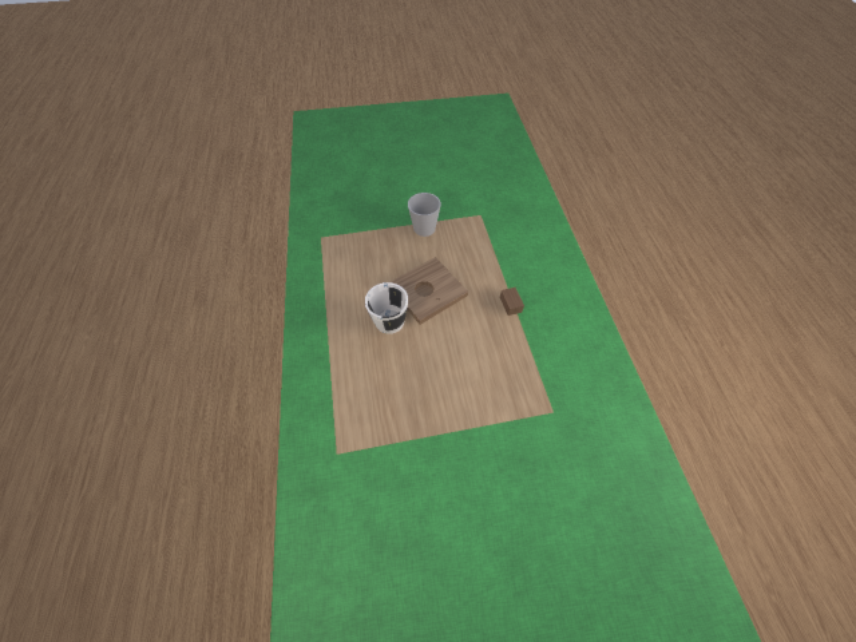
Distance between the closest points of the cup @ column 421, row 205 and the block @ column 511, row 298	23.4 cm
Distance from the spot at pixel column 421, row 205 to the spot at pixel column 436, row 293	24.5 cm
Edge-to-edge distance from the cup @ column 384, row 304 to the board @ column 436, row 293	1.4 cm
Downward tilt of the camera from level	58 deg
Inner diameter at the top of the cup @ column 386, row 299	7.7 cm
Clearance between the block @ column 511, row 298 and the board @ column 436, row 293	7.0 cm
